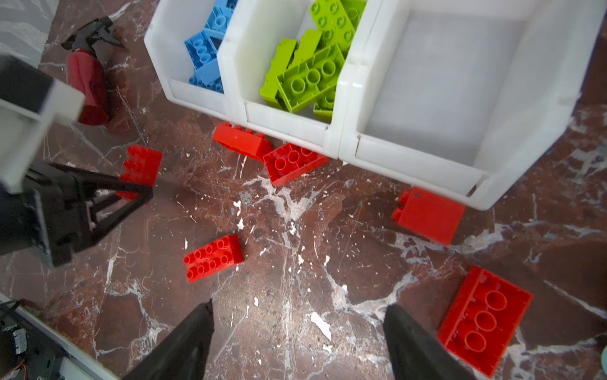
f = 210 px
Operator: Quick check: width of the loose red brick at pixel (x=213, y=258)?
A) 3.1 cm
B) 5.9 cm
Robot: A) 3.1 cm
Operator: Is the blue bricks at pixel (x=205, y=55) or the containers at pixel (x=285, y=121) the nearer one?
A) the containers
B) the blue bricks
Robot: A) the containers
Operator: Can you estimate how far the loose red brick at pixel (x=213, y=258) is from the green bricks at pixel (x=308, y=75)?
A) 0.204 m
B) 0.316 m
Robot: A) 0.204 m
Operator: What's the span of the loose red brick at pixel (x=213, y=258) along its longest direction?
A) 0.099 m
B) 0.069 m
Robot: B) 0.069 m
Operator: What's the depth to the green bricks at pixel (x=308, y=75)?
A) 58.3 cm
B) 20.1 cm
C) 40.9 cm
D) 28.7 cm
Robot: B) 20.1 cm
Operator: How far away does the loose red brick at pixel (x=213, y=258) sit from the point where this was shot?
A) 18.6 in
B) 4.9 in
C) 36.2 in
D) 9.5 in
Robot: D) 9.5 in
